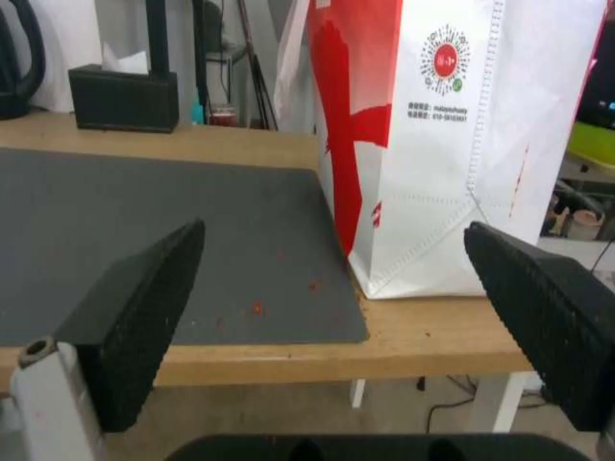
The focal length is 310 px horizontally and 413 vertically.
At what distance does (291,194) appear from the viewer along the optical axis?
54.0 centimetres

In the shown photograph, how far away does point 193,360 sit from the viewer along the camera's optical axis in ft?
0.867

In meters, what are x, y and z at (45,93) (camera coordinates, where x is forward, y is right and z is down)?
(0.741, -0.640, -0.249)

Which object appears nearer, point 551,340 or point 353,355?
point 551,340

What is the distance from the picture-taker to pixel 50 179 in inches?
18.44

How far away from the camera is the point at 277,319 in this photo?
0.998 feet

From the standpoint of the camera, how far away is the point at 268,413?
1.141 meters

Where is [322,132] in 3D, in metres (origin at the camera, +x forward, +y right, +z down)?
(0.381, 0.016, -0.090)

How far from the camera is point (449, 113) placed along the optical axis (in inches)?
11.08

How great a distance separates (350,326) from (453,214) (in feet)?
0.437

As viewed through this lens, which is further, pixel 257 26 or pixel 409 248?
pixel 257 26

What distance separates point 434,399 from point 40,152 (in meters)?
1.438

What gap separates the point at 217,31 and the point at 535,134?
1.841 metres

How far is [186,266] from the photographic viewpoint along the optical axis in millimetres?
103

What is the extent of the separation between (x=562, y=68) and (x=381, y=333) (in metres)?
0.242

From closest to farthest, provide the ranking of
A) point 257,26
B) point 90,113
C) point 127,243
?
point 127,243 < point 90,113 < point 257,26

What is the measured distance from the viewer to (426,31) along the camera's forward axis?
0.264 meters

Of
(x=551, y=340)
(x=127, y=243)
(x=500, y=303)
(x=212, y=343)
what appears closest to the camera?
(x=551, y=340)

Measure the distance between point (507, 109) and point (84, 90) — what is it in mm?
773

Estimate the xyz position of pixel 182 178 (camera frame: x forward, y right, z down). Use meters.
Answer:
(0.536, -0.219, -0.067)

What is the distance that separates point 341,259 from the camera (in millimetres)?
396

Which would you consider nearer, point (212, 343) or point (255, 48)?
point (212, 343)

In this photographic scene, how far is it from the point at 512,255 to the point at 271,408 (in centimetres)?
118.9
